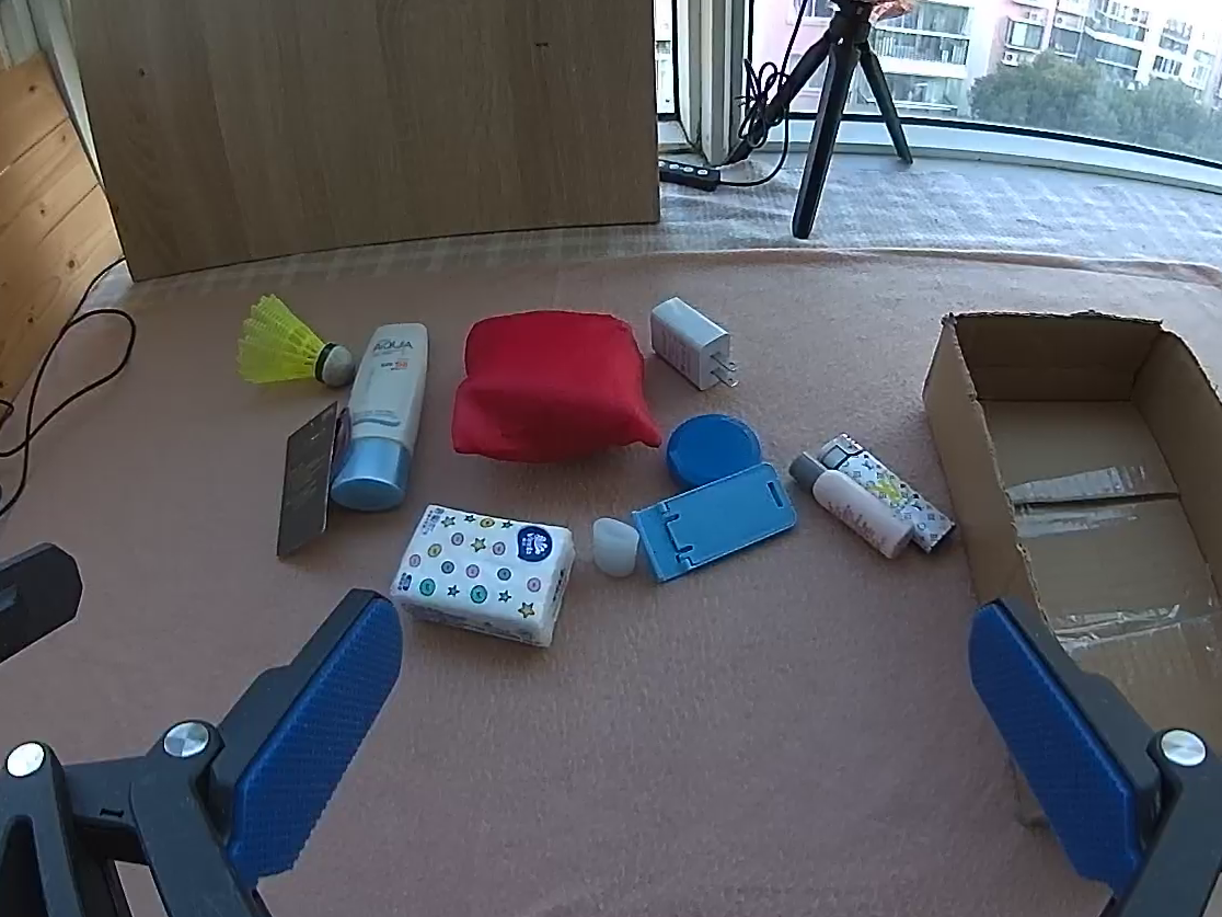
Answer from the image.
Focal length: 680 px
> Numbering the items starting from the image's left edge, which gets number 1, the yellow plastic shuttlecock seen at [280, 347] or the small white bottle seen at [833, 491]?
the yellow plastic shuttlecock
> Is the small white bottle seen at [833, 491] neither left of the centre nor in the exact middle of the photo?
yes
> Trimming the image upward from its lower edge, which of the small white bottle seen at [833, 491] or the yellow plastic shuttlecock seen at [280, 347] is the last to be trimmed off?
the yellow plastic shuttlecock
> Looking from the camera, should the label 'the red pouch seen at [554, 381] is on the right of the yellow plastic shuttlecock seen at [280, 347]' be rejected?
no
